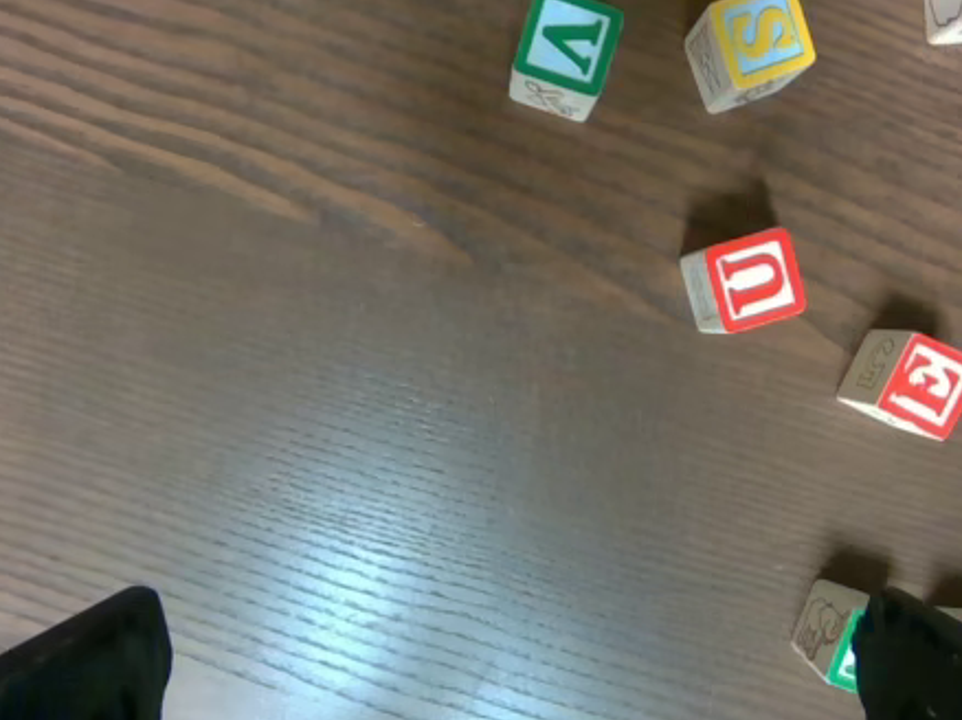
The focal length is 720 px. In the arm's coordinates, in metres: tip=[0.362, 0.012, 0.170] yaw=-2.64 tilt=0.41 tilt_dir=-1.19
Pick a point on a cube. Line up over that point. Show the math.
Cube: at (572, 34)
Spot straight below the gripper: (479, 442)
Gap right in the picture ≈ 0.028 m
Gap up in the picture ≈ 0.140 m
Picture right, in the arm's axes = (cos(yaw), sin(yaw)) = (cos(-2.64), sin(-2.64)) = (-0.877, -0.481)
Picture up, in the arm's axes = (-sin(yaw), cos(yaw)) = (0.481, -0.877)
Move = gap right × picture right + gap up × picture up = 0.028 × (-0.877, -0.481) + 0.140 × (0.481, -0.877) = (0.043, -0.136) m
Target = tip + move = (0.362, 0.012) + (0.043, -0.136) = (0.405, -0.124) m
Length of the move = √(0.043² + (-0.136)²) = 0.143 m
Lined up before the move (within 0.02 m)? 0.143 ≥ 0.02, so no
